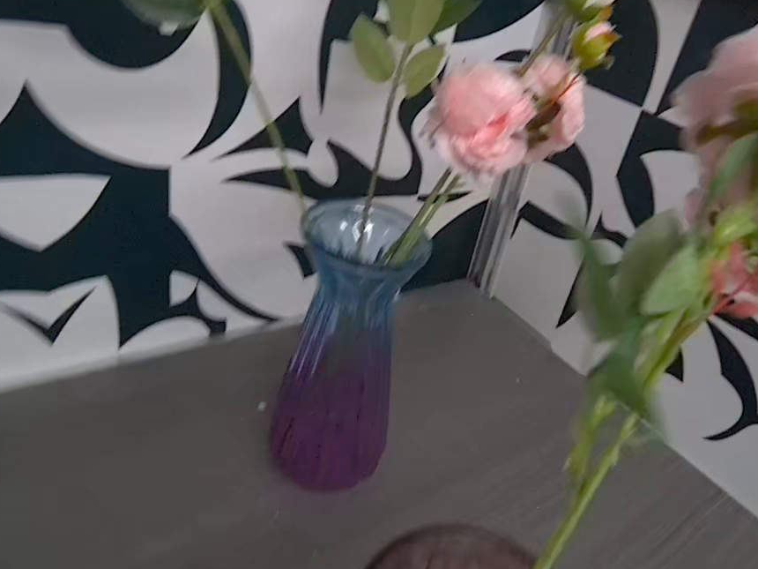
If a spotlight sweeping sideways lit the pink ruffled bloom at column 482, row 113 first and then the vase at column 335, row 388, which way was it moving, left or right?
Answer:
Left.
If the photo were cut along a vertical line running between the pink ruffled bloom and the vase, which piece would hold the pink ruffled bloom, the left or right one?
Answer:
Right.
